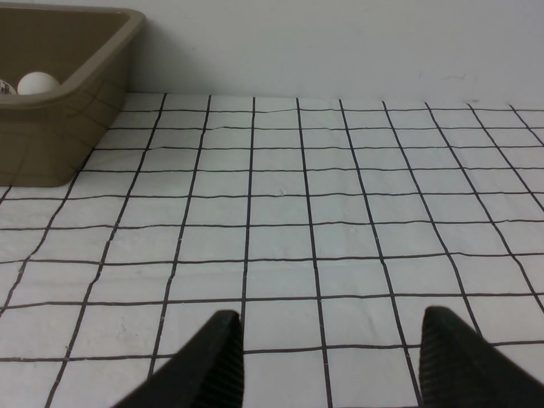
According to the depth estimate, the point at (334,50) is 54.5 cm from the camera.
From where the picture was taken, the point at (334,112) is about 54.9 cm away.
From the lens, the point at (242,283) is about 34.0 cm away.
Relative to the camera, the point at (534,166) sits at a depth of 46.1 cm.
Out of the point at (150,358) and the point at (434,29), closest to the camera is the point at (150,358).
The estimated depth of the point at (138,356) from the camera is 29.3 cm.
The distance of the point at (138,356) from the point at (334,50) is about 37.9 cm.
